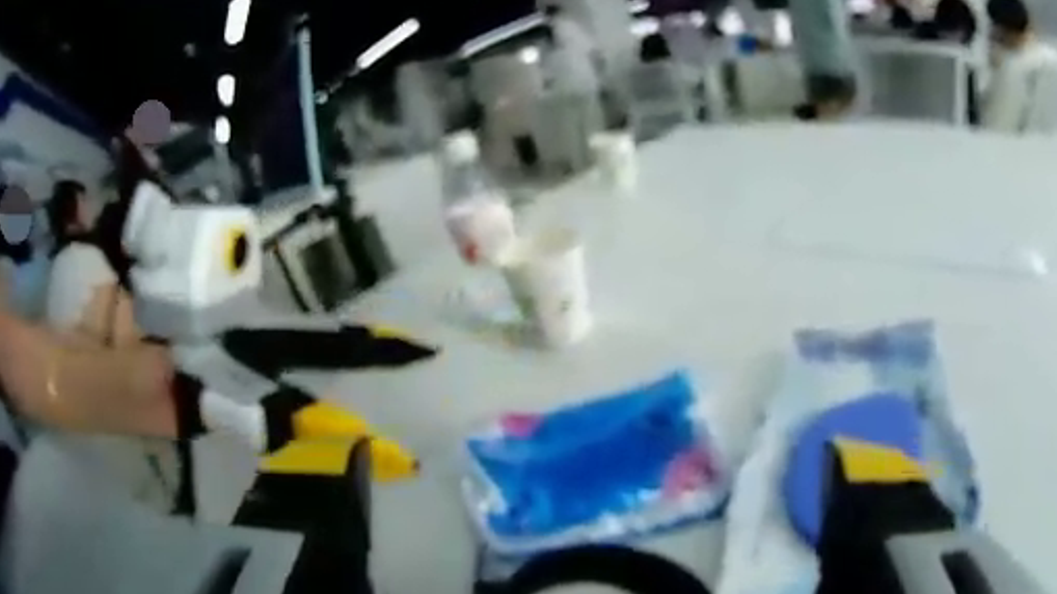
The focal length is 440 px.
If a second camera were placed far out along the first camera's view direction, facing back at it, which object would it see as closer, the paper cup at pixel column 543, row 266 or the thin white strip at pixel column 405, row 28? the thin white strip
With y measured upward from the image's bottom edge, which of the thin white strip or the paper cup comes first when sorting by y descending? the thin white strip
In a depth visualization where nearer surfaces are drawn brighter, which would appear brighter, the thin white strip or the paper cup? the paper cup
